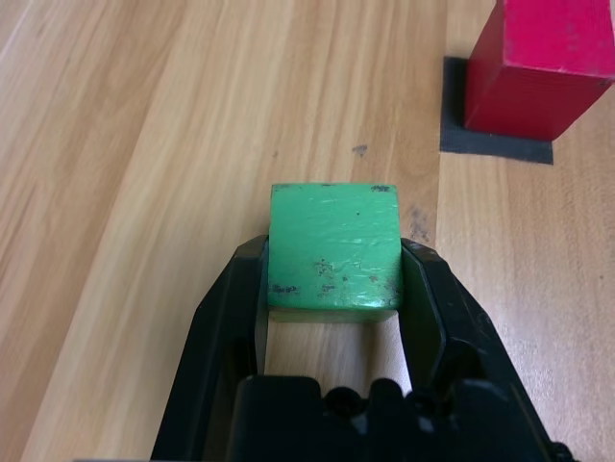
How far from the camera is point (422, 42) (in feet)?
0.624

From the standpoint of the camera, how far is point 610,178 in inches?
6.22

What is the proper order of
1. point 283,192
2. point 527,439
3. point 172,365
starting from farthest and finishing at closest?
point 172,365, point 283,192, point 527,439

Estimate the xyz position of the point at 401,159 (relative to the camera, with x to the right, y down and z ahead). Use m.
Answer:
(0.041, -0.033, 0.167)

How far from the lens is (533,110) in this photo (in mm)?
152

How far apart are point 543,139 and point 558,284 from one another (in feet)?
0.216

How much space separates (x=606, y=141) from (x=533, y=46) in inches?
2.48

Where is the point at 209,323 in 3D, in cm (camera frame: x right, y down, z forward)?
(-2.1, 1.9, 8.0)

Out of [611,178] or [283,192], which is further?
[611,178]

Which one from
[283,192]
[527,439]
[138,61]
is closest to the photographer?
[527,439]

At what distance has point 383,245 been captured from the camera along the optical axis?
0.360 feet

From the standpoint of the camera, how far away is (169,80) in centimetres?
18.9

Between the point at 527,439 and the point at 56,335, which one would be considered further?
the point at 56,335

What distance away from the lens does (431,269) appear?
97 millimetres

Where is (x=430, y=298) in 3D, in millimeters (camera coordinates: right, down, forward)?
(29, 15, 88)

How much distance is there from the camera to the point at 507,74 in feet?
0.454

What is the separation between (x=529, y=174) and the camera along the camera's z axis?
6.33 inches

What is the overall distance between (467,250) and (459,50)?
106 millimetres

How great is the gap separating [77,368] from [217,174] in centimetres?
9.4

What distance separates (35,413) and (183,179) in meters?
0.104

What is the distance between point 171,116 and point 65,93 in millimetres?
59

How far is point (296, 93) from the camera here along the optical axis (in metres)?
0.183

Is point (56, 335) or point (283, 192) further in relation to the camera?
point (56, 335)
